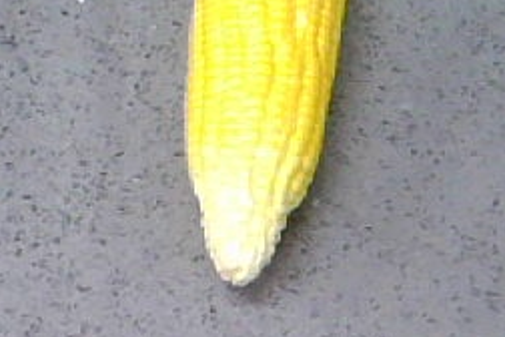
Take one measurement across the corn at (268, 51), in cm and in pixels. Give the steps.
Physical span ≈ 4.6 cm
Opposite edges: (189, 44), (337, 58)
Span in the image = √((337 - 189)² + (58 - 44)²) = 149 px
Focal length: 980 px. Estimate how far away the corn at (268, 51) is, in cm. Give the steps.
Depth = focal length · physical span / span in the image = 980 · 4.6 / 149 = 30.3 cm
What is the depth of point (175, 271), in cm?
30.5
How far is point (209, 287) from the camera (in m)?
0.302
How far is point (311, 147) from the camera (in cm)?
29.4
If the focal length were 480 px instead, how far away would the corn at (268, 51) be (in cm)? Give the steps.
Depth = focal length · physical span / span in the image = 480 · 4.6 / 149 = 14.8 cm
